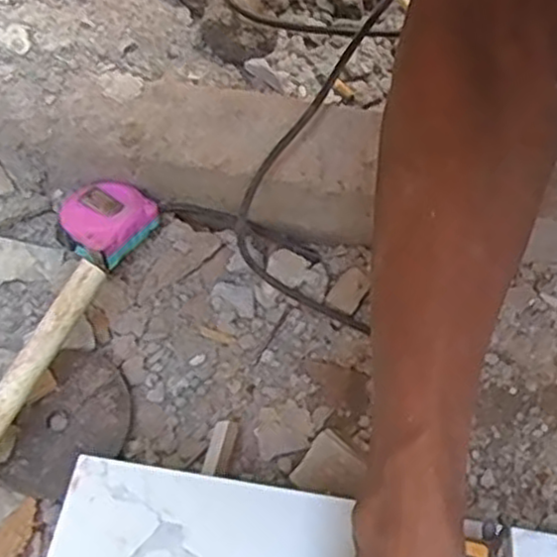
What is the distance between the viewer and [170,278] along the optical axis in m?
0.579

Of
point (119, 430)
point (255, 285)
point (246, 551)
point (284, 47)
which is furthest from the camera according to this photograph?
point (284, 47)

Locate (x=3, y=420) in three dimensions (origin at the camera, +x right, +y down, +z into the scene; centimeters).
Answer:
(-16.9, 8.7, 46.6)

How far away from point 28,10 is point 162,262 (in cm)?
23.9

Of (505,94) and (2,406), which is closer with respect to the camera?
(505,94)

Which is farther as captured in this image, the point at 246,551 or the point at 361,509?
the point at 246,551

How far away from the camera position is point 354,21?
675 mm

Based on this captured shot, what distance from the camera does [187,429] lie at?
1.756ft

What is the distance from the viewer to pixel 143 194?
565 mm

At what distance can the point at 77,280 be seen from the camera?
49.0cm

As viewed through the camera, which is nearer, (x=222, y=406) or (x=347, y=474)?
(x=347, y=474)

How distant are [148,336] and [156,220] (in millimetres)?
88

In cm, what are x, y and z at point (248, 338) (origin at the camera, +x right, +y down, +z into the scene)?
(-2.3, 4.5, 56.6)

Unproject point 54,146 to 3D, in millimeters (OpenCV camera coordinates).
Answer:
(-165, -98, 549)

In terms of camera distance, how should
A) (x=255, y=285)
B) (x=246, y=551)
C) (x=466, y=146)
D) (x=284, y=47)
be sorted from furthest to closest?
1. (x=284, y=47)
2. (x=255, y=285)
3. (x=246, y=551)
4. (x=466, y=146)

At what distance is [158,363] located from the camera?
556 mm

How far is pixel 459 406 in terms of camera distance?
0.303 metres

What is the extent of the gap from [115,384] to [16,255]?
12.9cm

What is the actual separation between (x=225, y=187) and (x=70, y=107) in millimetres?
127

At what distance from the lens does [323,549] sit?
40.5cm

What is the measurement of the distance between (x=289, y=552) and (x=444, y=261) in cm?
19.7

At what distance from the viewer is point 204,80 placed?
608 millimetres

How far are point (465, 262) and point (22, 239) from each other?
1.268 ft
